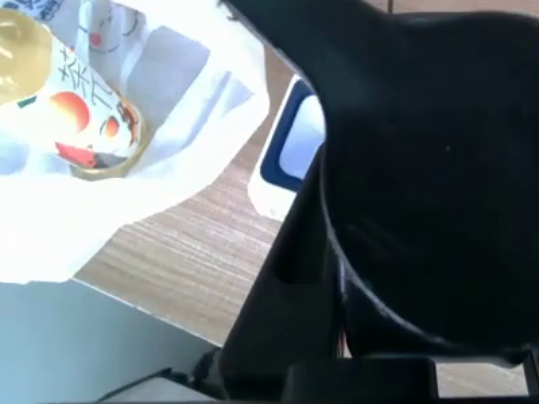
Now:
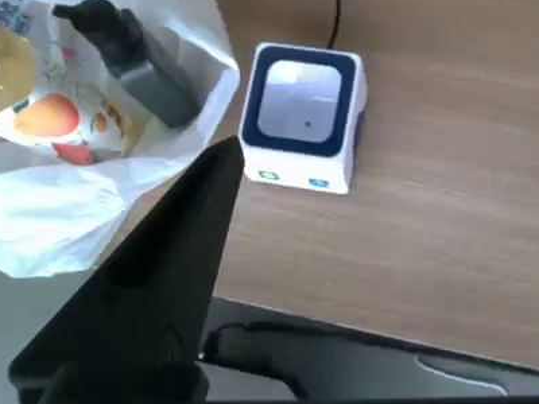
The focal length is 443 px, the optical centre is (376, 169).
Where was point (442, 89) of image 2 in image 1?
hidden
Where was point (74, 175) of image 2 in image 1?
[71, 182]
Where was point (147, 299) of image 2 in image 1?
on the gripper
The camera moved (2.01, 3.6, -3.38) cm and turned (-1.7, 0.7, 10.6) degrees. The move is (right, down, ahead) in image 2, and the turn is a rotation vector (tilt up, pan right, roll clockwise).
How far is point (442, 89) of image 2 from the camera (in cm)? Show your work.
Match in image 1: hidden, so can't triangulate
Depth ≈ 43.9 cm
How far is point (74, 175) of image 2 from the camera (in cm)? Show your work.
Match in image 1: (71, 182)
Lens distortion: small
With the camera's turn undone = (71, 182) rotated by (1.7, -0.7, -10.6) degrees = (70, 226)
Shift in y = 226 − 175 = 51 px
Pixels from centre = 226 − 169 = 57 px
Depth = (focal length × move down − pixels from centre × move ahead) ÷ shift = (443 × 3.6 − 57 × (-3.38)) ÷ 51 = (1594.8 − (-192.66)) ÷ 51 = 1787.46 ÷ 51 = 35.0 cm
